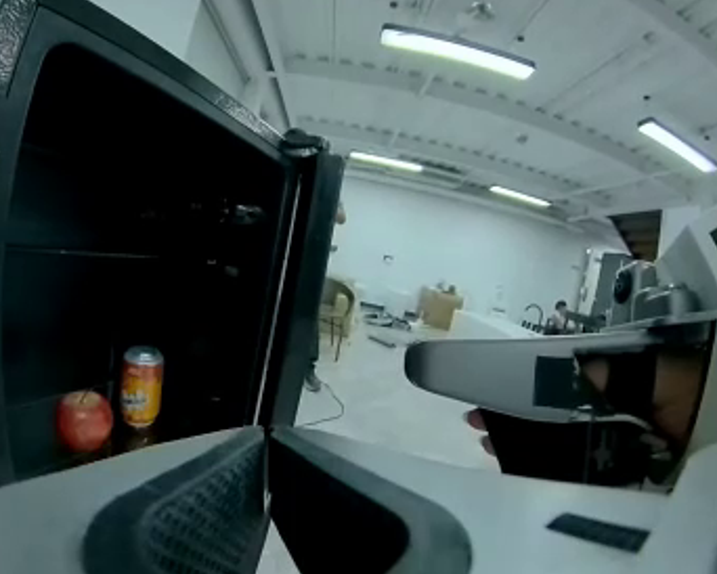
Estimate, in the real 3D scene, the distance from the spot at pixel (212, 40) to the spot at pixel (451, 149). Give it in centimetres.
382.9
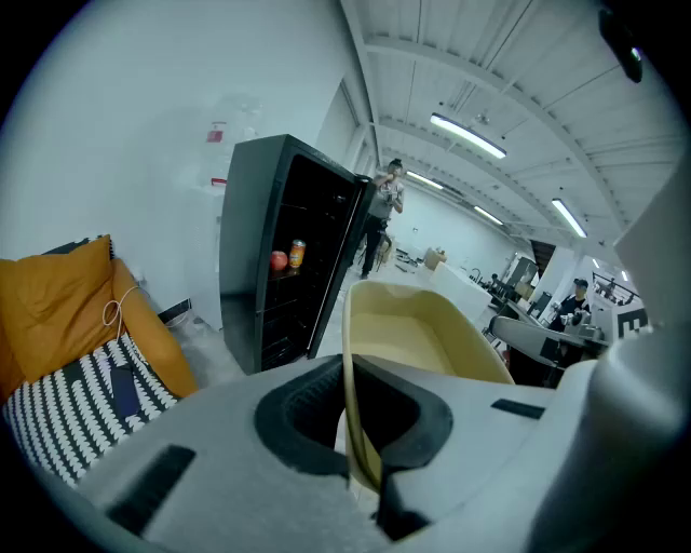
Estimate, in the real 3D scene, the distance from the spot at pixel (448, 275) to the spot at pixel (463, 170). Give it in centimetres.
268.9
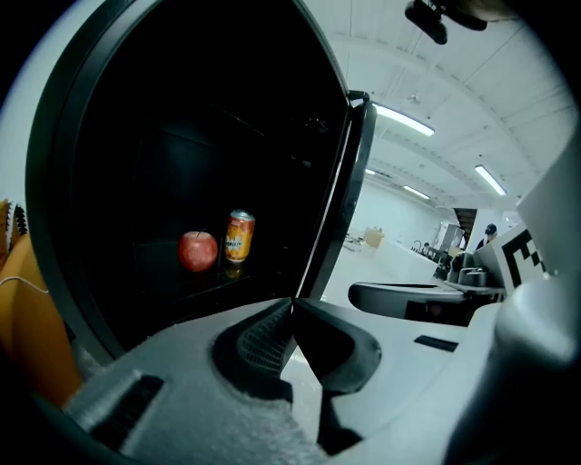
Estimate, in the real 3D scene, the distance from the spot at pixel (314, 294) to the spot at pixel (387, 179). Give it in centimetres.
585.9
